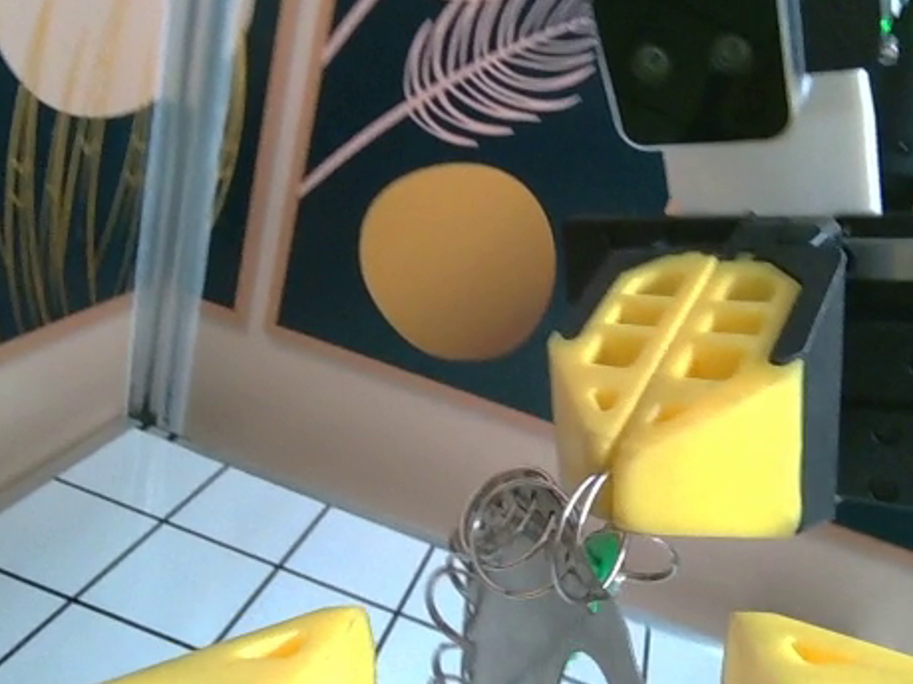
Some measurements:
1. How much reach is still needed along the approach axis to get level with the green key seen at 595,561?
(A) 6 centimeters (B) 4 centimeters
(B)
